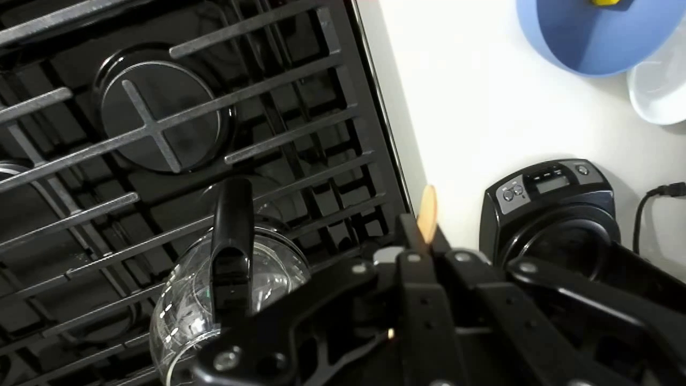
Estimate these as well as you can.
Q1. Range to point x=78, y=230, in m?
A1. 0.396 m

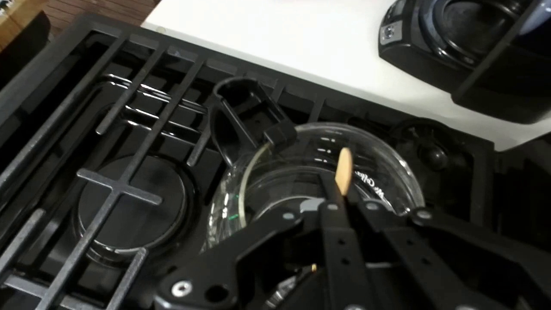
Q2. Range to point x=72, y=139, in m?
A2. 0.368 m

